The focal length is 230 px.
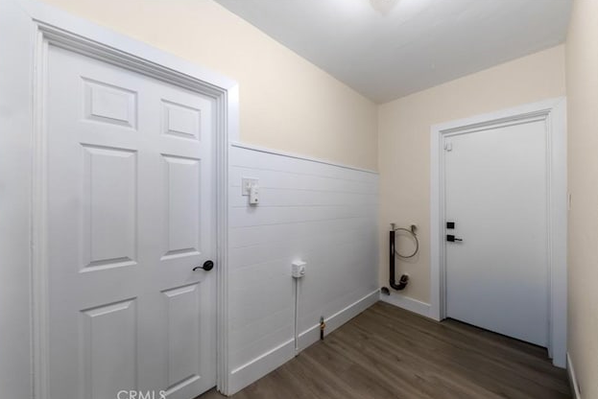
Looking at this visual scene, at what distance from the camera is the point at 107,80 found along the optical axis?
1.16m

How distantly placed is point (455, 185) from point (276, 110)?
202 centimetres

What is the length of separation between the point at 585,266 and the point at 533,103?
1.48m

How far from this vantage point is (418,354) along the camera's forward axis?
1.92 meters

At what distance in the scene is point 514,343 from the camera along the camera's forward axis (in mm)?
2072

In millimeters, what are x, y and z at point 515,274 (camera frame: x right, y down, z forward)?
(1993, 693, 2124)

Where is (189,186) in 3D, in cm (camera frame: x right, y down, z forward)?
(-69, -8, 143)

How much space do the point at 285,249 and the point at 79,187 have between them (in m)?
1.30

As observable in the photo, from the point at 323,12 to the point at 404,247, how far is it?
246 centimetres

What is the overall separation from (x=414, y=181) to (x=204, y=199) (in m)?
2.29

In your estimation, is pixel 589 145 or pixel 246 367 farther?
pixel 246 367

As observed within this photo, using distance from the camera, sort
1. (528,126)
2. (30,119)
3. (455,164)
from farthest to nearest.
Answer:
(455,164) → (528,126) → (30,119)

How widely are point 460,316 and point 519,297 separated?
0.56 metres

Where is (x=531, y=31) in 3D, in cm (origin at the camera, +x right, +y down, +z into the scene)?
(171, -124, 170)

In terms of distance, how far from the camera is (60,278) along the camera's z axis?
41.2 inches

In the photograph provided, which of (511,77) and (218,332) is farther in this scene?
(511,77)

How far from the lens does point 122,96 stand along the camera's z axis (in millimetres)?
1198

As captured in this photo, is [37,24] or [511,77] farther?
[511,77]

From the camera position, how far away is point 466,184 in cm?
238

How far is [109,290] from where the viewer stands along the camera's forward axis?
117cm

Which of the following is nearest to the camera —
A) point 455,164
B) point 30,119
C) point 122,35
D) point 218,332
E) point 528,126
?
point 30,119

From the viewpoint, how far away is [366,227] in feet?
9.07

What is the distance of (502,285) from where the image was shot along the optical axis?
219 centimetres
